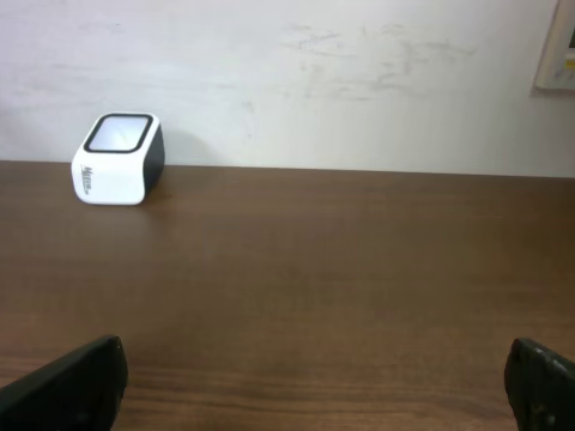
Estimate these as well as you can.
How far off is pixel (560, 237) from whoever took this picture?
45.3 cm
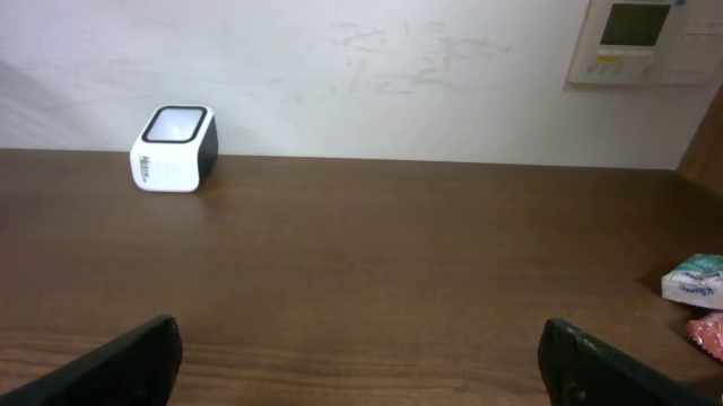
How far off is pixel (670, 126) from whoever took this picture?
60.7 cm
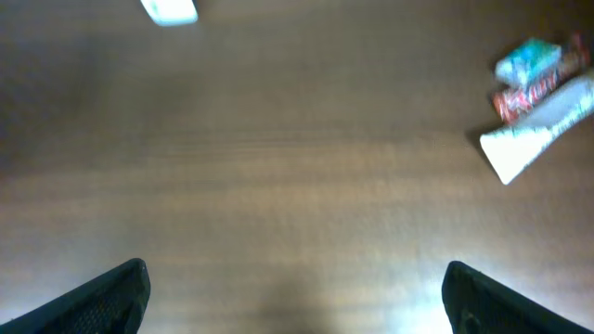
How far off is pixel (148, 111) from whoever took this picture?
54.6 cm
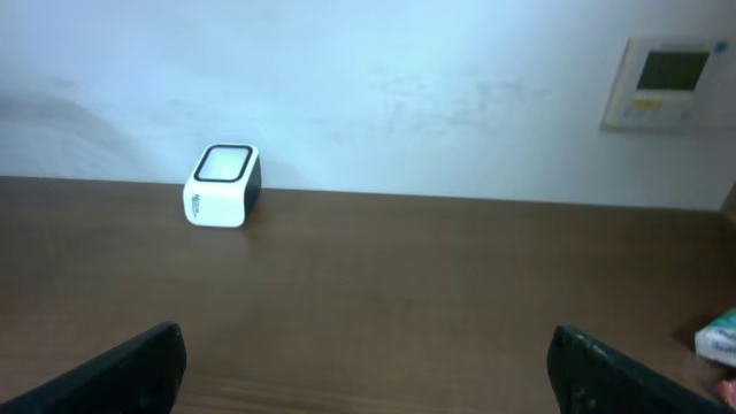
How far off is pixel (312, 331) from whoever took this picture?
38.2 cm
